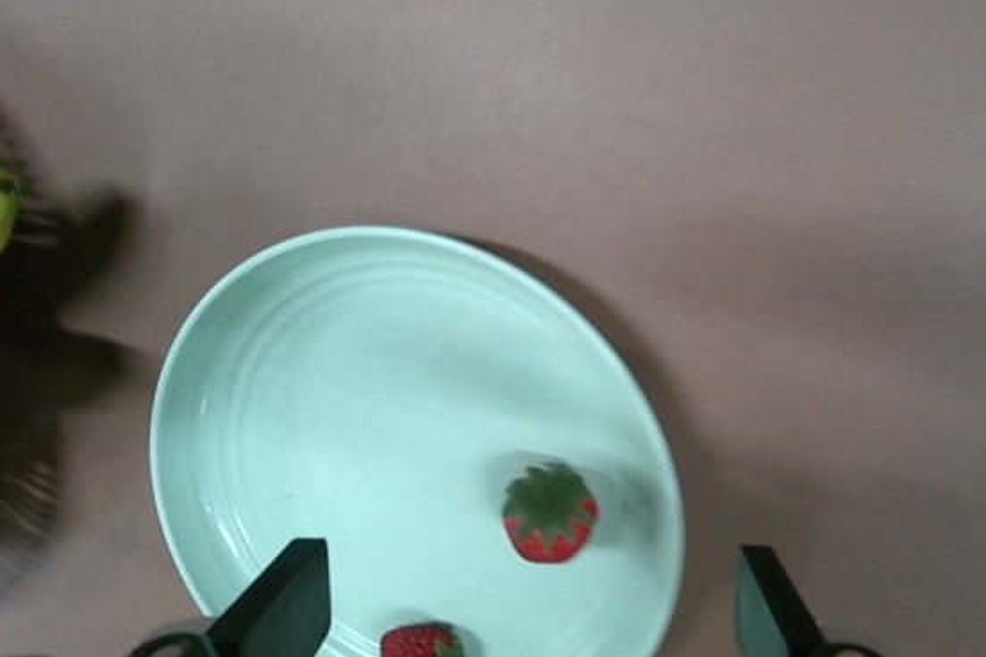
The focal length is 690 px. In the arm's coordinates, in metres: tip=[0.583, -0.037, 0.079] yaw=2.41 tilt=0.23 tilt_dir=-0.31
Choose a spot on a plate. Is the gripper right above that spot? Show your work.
Plate: at (363, 384)
Going straight down, the gripper lands at: (595, 459)
Offset right in the image ≈ -0.089 m
Offset up in the image ≈ 0.022 m
Image right, in the arm's axes = (cos(yaw), sin(yaw)) = (cos(2.41), sin(2.41)) = (-0.744, 0.668)
Image up, in the arm's axes = (-sin(yaw), cos(yaw)) = (-0.668, -0.744)
Move = offset right × image right + offset up × image up = -0.089 × (-0.744, 0.668) + 0.022 × (-0.668, -0.744) = (0.052, -0.076) m
Target = tip + move = (0.583, -0.037) + (0.052, -0.076) = (0.635, -0.113) m
Distance to move = √(0.052² + (-0.076)²) = 0.092 m
Lined up (within 0.02 m)? 0.092 ≥ 0.02, so no
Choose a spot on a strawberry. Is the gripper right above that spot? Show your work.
Strawberry: at (549, 511)
Going straight down, the gripper lands at: (595, 459)
Offset right in the image ≈ -0.012 m
Offset up in the image ≈ -0.009 m
Image right, in the arm's axes = (cos(yaw), sin(yaw)) = (cos(2.41), sin(2.41)) = (-0.744, 0.668)
Image up, in the arm's axes = (-sin(yaw), cos(yaw)) = (-0.668, -0.744)
Move = offset right × image right + offset up × image up = -0.012 × (-0.744, 0.668) + (-0.009) × (-0.668, -0.744) = (0.015, -0.001) m
Target = tip + move = (0.583, -0.037) + (0.015, -0.001) = (0.598, -0.038) m
Distance to move = √(0.015² + (-0.001)²) = 0.015 m
Lined up (within 0.02 m)? 0.015 < 0.02, so yes
